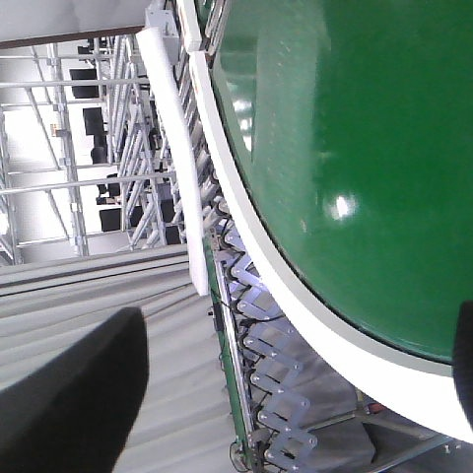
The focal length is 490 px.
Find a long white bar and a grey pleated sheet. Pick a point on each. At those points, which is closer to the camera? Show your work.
Long white bar: pixel (182, 168), depth: about 181.1 cm
Grey pleated sheet: pixel (109, 281), depth: about 208.6 cm
Depths: 181.1 < 208.6
Closer to the camera: long white bar
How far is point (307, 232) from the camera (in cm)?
81.9
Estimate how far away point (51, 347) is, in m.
1.88
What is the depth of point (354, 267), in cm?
68.0
